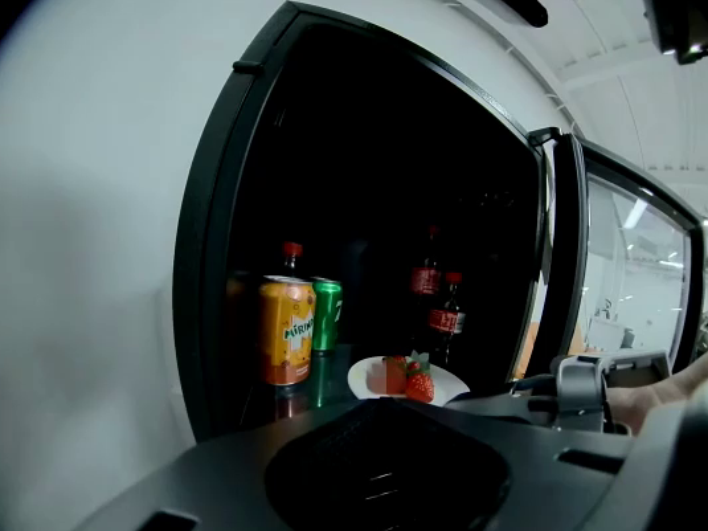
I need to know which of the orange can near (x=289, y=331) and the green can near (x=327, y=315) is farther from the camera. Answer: the green can
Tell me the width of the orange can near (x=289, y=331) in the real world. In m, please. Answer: about 0.053 metres
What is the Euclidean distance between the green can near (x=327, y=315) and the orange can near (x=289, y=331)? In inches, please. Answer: about 4.4 inches
